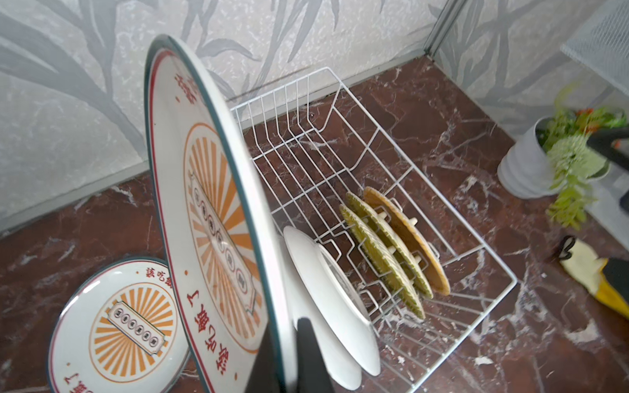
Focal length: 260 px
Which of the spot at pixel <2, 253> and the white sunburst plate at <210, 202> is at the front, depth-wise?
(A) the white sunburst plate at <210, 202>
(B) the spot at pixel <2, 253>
A
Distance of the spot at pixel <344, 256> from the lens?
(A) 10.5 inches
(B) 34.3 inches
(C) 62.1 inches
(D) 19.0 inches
D
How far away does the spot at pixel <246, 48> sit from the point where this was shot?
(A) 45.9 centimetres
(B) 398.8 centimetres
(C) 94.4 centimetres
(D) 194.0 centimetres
A
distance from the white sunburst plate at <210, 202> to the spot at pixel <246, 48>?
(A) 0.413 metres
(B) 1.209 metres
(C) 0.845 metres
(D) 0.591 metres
A
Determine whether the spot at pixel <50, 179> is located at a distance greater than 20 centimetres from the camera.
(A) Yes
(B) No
A
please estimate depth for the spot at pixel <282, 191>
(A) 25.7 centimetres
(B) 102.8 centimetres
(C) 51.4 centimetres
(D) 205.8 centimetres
C
